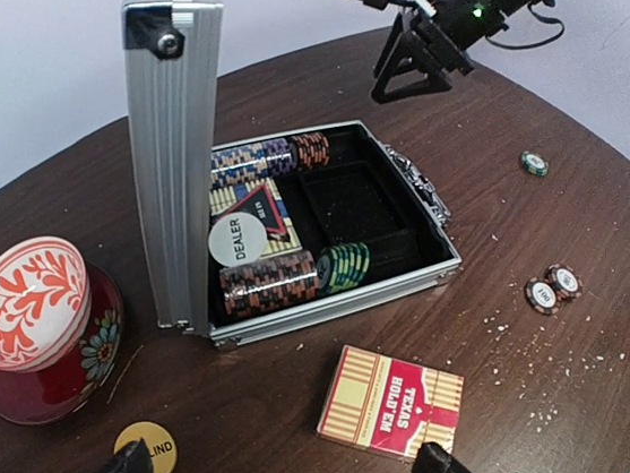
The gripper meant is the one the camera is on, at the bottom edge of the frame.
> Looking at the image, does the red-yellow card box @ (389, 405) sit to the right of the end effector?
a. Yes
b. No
a
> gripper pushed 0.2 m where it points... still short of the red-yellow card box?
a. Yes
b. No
b
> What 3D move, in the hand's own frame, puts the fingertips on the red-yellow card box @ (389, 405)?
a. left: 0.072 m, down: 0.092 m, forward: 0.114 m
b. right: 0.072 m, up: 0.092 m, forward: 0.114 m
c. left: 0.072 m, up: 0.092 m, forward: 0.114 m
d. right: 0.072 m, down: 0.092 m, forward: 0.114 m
d
